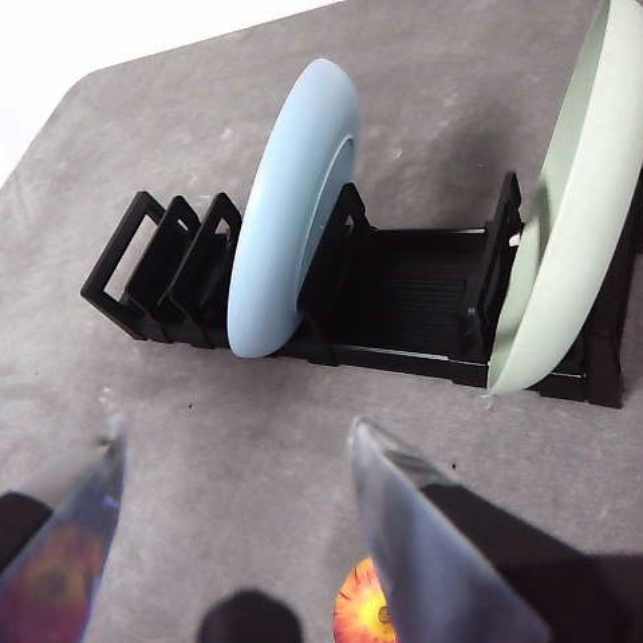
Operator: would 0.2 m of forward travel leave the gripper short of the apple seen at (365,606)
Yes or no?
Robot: No
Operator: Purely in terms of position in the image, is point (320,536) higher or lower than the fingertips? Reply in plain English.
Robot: Point (320,536) is lower in the image.
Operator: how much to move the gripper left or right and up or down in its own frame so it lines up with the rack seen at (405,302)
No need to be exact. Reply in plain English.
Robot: The sideways and vertical offset from the gripper's axis to the rack seen at (405,302) is 0.12 m right and 0.08 m down.
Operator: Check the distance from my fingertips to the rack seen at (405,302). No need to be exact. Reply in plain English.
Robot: Around 0.33 m, I'd say.
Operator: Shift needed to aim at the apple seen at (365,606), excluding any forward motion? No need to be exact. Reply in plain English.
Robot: Move 0.06 m right and 0.16 m down to align with the apple seen at (365,606).
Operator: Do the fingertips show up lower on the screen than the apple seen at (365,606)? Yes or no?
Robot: No.
